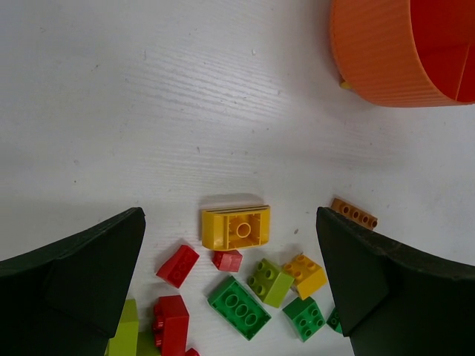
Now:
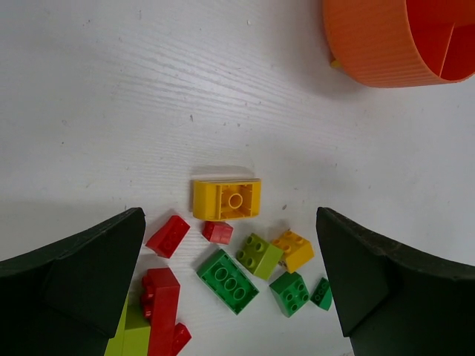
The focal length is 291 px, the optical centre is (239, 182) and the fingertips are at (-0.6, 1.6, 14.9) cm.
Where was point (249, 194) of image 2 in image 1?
[257, 223]
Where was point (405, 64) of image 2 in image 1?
[411, 80]
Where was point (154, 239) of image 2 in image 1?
[164, 269]
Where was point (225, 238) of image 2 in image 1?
[235, 265]
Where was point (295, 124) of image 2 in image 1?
[305, 148]
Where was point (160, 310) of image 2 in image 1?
[171, 336]
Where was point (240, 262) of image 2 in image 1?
[251, 288]
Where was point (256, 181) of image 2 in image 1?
[264, 209]
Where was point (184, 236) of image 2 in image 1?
[194, 264]
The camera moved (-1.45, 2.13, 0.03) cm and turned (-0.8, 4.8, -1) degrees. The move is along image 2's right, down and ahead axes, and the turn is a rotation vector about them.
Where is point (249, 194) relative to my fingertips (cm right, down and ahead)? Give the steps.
Match in image 1: (257, 223)
Lens distortion: small
With the camera's turn undone = (257, 223) rotated by (0.8, -4.8, 1) degrees = (232, 219)
Shift in y = 219 - 194 = 25 px
Pixels from centre = 219 - 182 = 37 px
Depth = (focal length * move down - pixels from centre * move ahead) / shift = (291 * 2.13 - 37 * 0.03) / 25 = (619.83 - 1.11) / 25 = 618.72 / 25 = 24.7 cm
Right of the camera = (x - centre x) * depth / focal length = (249 - 239) * 24.7 / 291 = 0.8 cm
Down from the camera = (y - centre y) * depth / focal length = (194 - 182) * 24.7 / 291 = 1.0 cm
From the fingertips = (right, down, depth) - fingertips = (0.8, 1.0, 24.7) - (-0.6, 1.6, 14.9) = (1.4, -0.6, 9.8) cm
Between the fingers? no
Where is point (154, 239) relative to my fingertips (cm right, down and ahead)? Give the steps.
Match in image 1: (164, 269)
Lens distortion: small
With the camera's turn undone = (164, 269) rotated by (0.8, -4.8, 1) degrees = (136, 265)
Shift in y = 265 - 239 = 26 px
Pixels from centre = 265 - 182 = 83 px
Depth = (focal length * move down - pixels from centre * move ahead) / shift = (291 * 2.13 - 83 * 0.03) / 26 = (619.83 - 2.49) / 26 = 617.34 / 26 = 23.7 cm
Right of the camera = (x - centre x) * depth / focal length = (154 - 239) * 23.7 / 291 = -6.9 cm
Down from the camera = (y - centre y) * depth / focal length = (239 - 182) * 23.7 / 291 = 4.6 cm
From the fingertips = (right, down, depth) - fingertips = (-6.9, 4.6, 23.7) - (-0.6, 1.6, 14.9) = (-6.3, 3.0, 8.8) cm
Between the fingers? no
